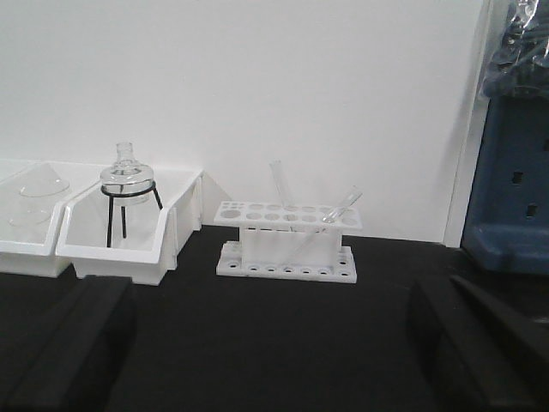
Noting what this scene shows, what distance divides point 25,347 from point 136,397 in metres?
0.417

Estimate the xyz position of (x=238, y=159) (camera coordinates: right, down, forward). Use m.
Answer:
(-0.063, -0.055, 0.759)

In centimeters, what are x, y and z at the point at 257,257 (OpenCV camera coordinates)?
(-2.5, 10.7, 66.6)

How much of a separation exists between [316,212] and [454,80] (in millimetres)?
297

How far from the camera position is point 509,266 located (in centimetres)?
64.4

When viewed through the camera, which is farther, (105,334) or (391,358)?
(391,358)

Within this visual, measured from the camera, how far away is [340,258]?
2.220 ft

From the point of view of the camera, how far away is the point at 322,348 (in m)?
0.514

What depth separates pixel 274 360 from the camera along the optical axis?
1.620 ft

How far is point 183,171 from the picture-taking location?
0.773m

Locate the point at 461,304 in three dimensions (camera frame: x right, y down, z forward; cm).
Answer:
(4.4, 2.7, 9.9)

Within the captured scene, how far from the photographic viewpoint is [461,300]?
10.0 cm

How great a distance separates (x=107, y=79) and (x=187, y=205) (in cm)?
25.7

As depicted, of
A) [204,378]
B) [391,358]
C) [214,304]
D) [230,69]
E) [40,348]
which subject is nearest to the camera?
[40,348]

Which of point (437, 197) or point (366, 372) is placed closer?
point (366, 372)

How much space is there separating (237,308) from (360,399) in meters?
0.203

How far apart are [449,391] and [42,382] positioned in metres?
0.076

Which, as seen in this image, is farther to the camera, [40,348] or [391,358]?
[391,358]

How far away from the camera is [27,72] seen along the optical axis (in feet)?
2.443

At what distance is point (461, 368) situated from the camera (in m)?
0.081

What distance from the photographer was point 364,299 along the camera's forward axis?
607 mm

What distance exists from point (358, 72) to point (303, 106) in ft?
0.333

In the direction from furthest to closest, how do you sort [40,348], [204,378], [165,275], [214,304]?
[165,275]
[214,304]
[204,378]
[40,348]
